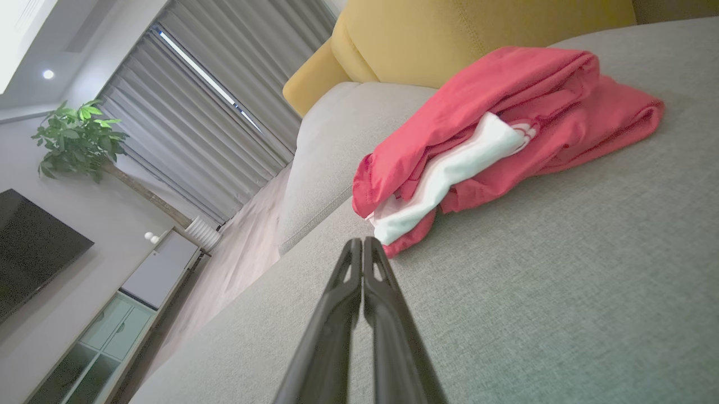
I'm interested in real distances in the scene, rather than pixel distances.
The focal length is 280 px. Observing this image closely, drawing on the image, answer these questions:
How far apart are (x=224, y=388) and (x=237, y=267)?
1872 mm

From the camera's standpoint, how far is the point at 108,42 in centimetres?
278.6

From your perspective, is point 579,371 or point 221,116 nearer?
point 579,371

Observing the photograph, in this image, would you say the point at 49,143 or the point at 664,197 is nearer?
the point at 664,197

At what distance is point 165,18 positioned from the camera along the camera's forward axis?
9.294 feet

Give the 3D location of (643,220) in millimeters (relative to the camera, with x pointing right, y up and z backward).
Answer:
(150, 2, -140)

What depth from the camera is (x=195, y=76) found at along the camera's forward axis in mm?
3110

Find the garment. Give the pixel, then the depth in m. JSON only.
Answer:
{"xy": [494, 139], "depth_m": 0.185}

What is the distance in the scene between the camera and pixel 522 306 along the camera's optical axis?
0.500ft

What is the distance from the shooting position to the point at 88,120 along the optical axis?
2.573 meters

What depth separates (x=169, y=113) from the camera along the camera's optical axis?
324.6cm

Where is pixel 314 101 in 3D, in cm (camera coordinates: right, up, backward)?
(-42.5, 116.6, -261.1)

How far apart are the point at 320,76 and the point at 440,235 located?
2.668 metres

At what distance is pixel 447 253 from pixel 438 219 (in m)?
0.041

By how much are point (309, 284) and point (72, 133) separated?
335.5 centimetres

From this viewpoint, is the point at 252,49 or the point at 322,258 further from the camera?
the point at 252,49

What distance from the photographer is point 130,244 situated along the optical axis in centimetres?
266.2

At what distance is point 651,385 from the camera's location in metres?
0.101
